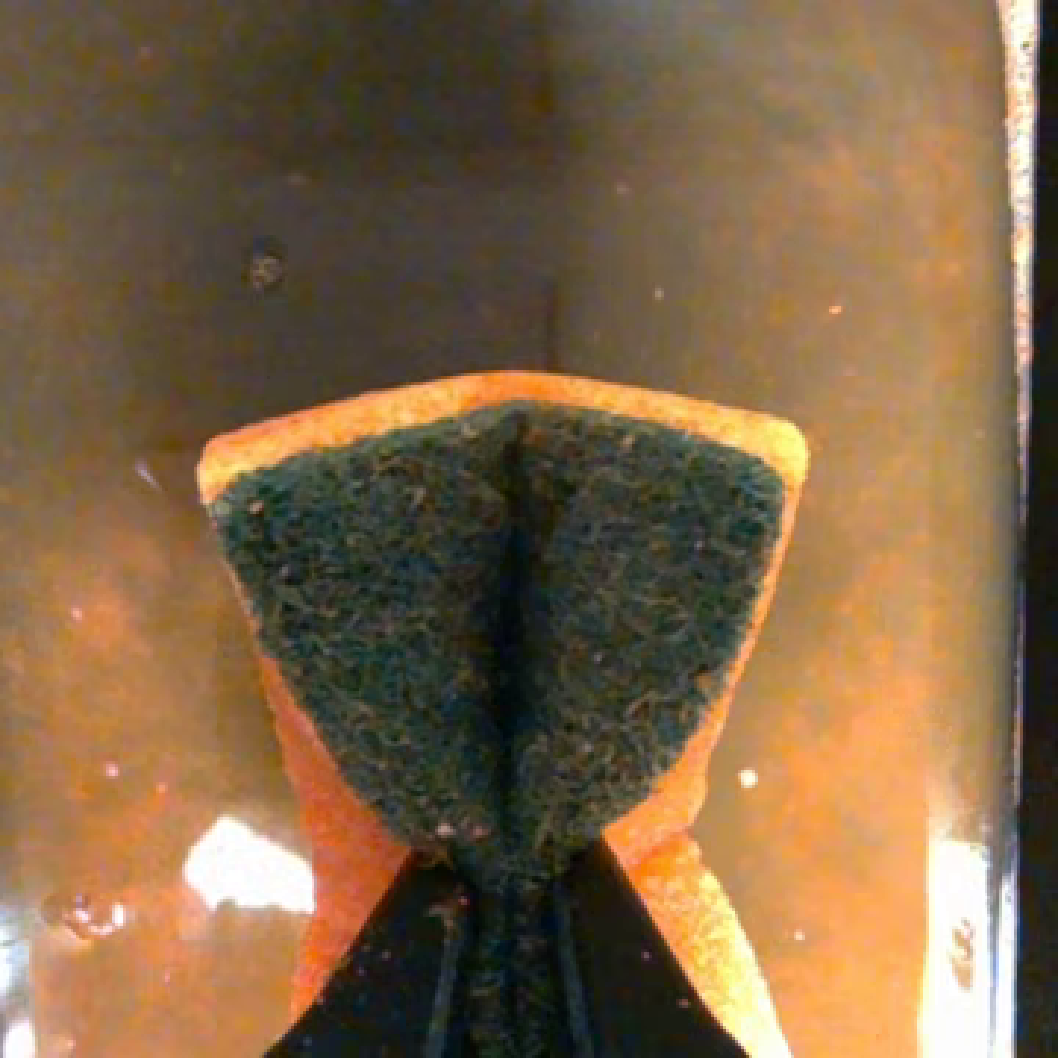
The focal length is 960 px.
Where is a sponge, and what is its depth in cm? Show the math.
Pixel: (504, 533)
Endpoints: (255, 625), (703, 759)
Apparent size = sqrt((703 - 255)**2 + (759 - 625)**2) = 468 px
Real size ~ 4.3 cm
Depth = focal length * real size / apparent size = 960 * 4.3 / 468 = 8.8 cm
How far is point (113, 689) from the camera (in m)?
0.145
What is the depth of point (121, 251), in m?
0.139
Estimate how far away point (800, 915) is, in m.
0.165
